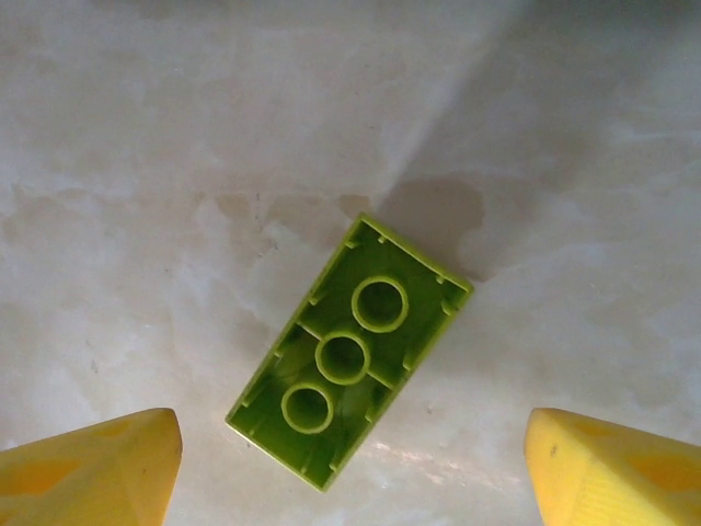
For the fingers to point right at the lime green lego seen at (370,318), the wrist-cam view says move up.
Along the camera's viewing axis, the lime green lego is 10 cm out.
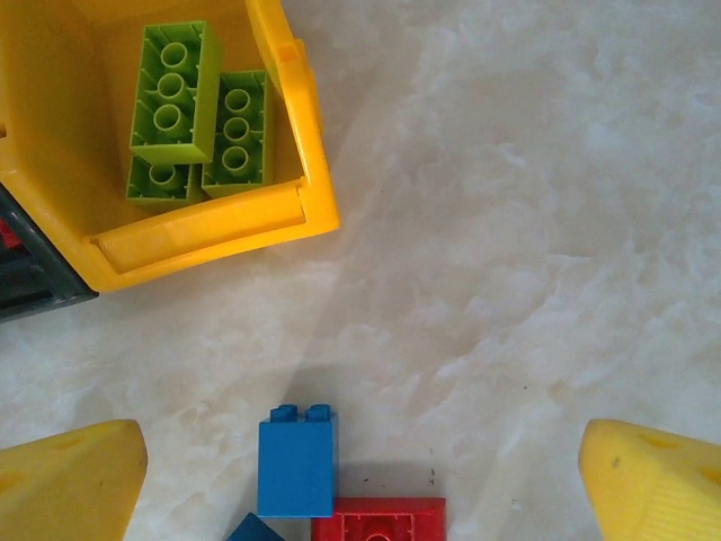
For the fingers to point right at the yellow bin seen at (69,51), the wrist-cam view says move up.
Along the camera's viewing axis, the tall blue brick seen at (296,444) is 19 cm out.
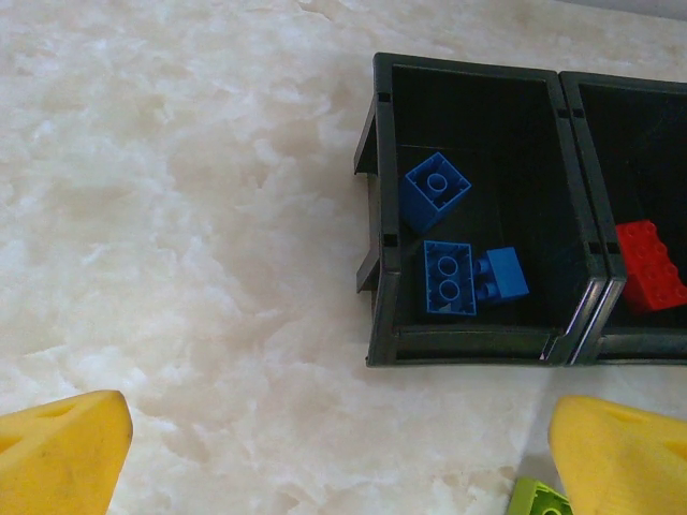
For the fingers to point right at the green lego seen at (532,498), the wrist-cam view says move down.
Along the camera's viewing axis, the red lego seen at (655,289) is 29 cm out.
